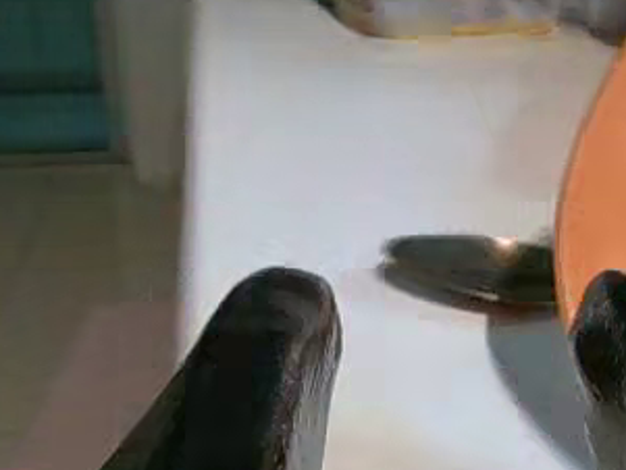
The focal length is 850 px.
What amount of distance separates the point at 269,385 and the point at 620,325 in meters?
0.038

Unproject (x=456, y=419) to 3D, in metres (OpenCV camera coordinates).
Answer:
(0.035, 0.044, 0.202)

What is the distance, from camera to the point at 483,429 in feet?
0.652

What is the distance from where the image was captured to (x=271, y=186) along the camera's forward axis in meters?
0.326

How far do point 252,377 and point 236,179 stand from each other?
0.855 ft

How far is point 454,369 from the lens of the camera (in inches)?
8.62

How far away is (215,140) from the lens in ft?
1.209

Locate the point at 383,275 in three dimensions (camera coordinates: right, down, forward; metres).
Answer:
(0.022, 0.013, 0.263)

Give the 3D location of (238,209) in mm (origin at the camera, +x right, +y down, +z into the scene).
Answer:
(-26, -9, 305)

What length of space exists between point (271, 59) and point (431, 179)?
7.44 inches

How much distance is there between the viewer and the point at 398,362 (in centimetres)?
22.2

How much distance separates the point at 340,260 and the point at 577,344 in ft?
0.552

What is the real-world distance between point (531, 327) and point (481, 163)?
5.16 inches

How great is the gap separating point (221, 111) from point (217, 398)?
0.342 m

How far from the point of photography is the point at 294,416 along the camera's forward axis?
7.2 centimetres

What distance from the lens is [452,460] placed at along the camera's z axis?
0.190 m

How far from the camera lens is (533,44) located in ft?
1.790

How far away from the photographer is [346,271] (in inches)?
10.45
